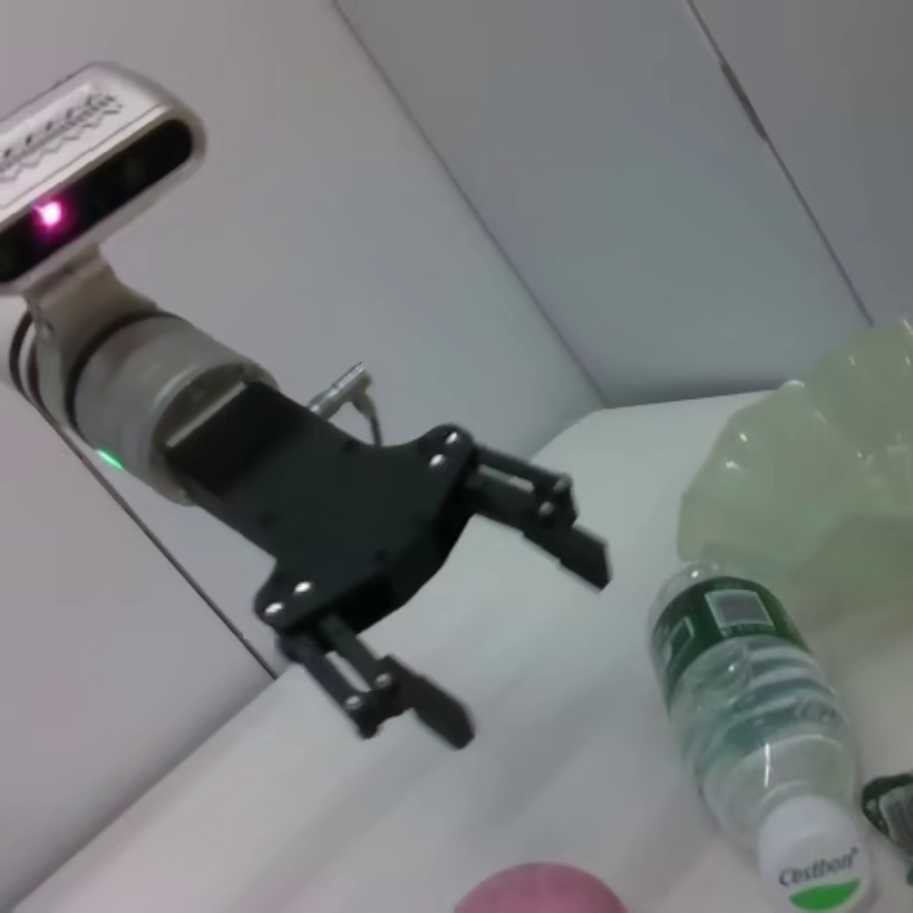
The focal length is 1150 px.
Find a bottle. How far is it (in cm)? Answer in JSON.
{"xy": [754, 712], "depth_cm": 38.3}
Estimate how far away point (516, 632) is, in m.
0.696
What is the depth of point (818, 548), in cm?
45.3
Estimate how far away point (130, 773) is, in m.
0.840
